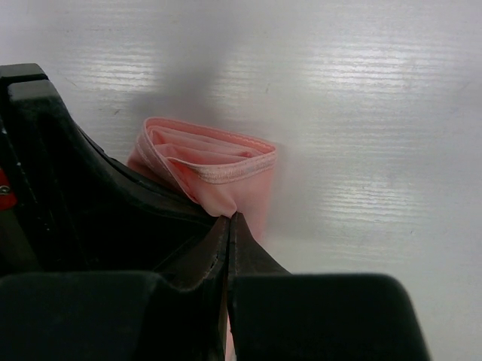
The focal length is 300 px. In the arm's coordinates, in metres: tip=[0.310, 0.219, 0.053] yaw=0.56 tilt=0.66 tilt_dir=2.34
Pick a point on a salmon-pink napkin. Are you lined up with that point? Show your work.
Salmon-pink napkin: pixel (221, 168)
Spot straight below the gripper: (241, 203)
Offset right in the picture ≈ -0.005 m
Offset up in the picture ≈ 0.026 m
Picture right, in the arm's axes = (cos(yaw), sin(yaw)) = (cos(0.56), sin(0.56)) = (0.847, 0.531)
Picture up, in the arm's axes = (-sin(yaw), cos(yaw)) = (-0.531, 0.847)
Move = offset right × picture right + offset up × picture up = -0.005 × (0.847, 0.531) + 0.026 × (-0.531, 0.847) = (-0.018, 0.019) m
Goal = tip + move = (0.310, 0.219) + (-0.018, 0.019) = (0.292, 0.238) m
Length of the move = √((-0.018)² + 0.019²) = 0.026 m
Lined up (within 0.02 m)? 0.026 ≥ 0.02, so no
